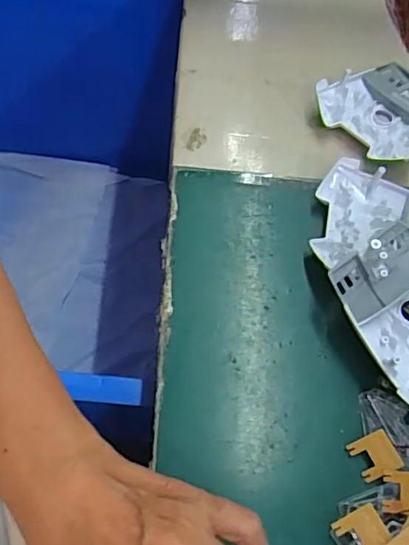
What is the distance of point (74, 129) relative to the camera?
0.840 m

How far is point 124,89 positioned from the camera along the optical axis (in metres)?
0.761

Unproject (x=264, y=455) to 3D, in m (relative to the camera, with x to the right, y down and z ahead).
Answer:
(0.038, 0.114, 0.336)

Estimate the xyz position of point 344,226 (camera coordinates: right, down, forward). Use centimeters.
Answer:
(10.6, -3.4, 41.1)

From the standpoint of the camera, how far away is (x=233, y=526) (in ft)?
0.850

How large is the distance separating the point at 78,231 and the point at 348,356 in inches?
21.94

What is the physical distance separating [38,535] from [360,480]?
19.4cm

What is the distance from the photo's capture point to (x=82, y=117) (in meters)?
0.817

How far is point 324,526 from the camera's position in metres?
0.322

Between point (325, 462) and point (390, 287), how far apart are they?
0.402 ft

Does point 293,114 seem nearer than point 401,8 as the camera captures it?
Yes

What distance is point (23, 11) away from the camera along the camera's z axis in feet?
2.180

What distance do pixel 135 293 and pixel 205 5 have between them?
406 mm

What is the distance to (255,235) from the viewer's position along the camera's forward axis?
1.352 feet

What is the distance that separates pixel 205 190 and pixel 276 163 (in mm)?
67

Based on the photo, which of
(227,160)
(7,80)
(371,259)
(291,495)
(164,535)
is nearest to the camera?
(164,535)

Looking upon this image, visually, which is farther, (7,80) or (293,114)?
(7,80)

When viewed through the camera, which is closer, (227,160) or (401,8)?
(227,160)

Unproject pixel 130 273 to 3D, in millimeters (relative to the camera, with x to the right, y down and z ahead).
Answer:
(-112, 2, 807)

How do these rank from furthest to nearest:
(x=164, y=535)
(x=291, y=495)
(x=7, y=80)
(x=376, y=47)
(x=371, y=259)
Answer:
(x=7, y=80), (x=376, y=47), (x=371, y=259), (x=291, y=495), (x=164, y=535)

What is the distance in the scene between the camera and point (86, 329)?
30.78 inches

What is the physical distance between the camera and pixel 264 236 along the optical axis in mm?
414

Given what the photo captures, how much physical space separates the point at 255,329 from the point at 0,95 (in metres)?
0.617
